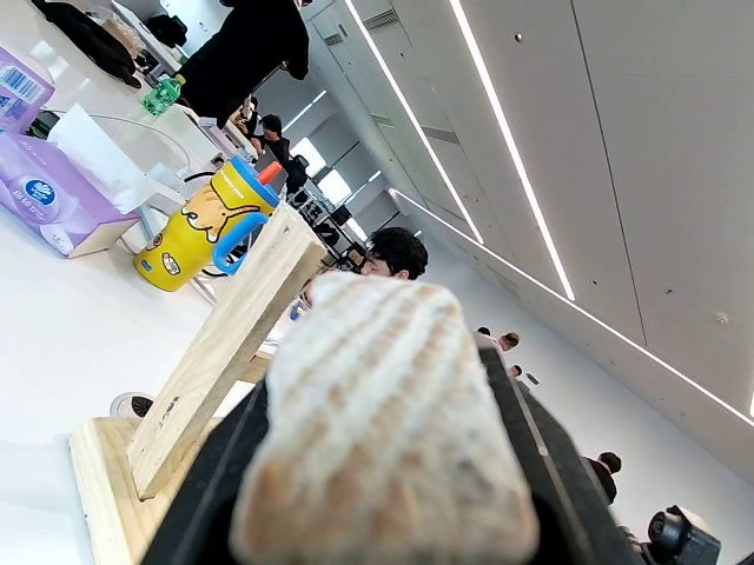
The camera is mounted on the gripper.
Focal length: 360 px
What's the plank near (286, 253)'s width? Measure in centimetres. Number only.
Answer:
4
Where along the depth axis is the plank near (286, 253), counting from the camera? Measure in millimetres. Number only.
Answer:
207
